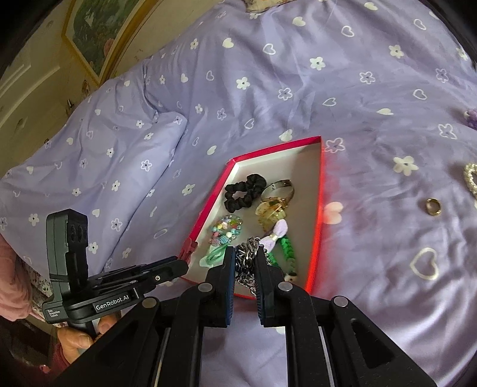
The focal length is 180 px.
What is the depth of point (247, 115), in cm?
51.4
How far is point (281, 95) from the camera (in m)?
0.453
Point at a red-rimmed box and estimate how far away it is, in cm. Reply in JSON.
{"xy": [297, 160], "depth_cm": 32.7}
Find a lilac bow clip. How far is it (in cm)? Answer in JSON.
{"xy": [280, 229], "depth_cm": 21.2}
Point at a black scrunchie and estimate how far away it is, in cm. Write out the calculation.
Pixel: (255, 183)
Opposite edges: (224, 202), (266, 183)
Size in the image = √((266 − 224)² + (202 − 183)²) = 46 px
True size ≈ 8.4 cm
Distance = focal length × true size / size in the image = 180 × 8.4 / 46 = 32.9 cm
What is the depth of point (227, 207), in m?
0.333
